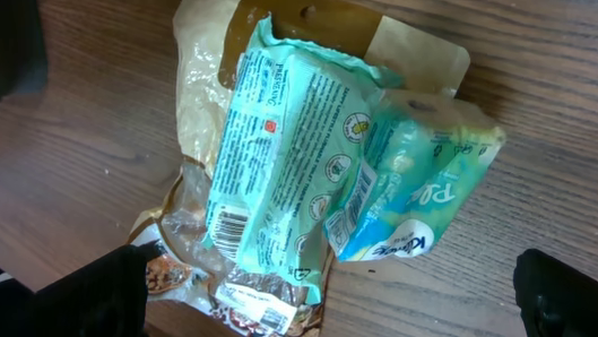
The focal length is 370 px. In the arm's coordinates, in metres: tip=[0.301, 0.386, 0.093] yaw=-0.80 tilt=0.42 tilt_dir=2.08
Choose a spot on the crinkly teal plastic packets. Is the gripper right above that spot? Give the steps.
Crinkly teal plastic packets: pixel (311, 157)
Where the gripper would land: (392, 189)
Error right in the picture ≈ -0.040 m
Error up in the picture ≈ 0.002 m
Picture right, in the arm's axes = (cos(yaw), sin(yaw)) = (cos(-0.80), sin(-0.80)) = (0.697, -0.717)
Picture up, in the arm's axes = (-sin(yaw), cos(yaw)) = (0.717, 0.697)
Move = error right × picture right + error up × picture up = -0.040 × (0.697, -0.717) + 0.002 × (0.717, 0.697) = (-0.026, 0.030) m
New position = tip + move = (0.301, 0.386) + (-0.026, 0.030) = (0.275, 0.416) m
Distance to move = √((-0.026)² + 0.030²) = 0.040 m
Lined up (within 0.02 m)? 0.040 ≥ 0.02, so no
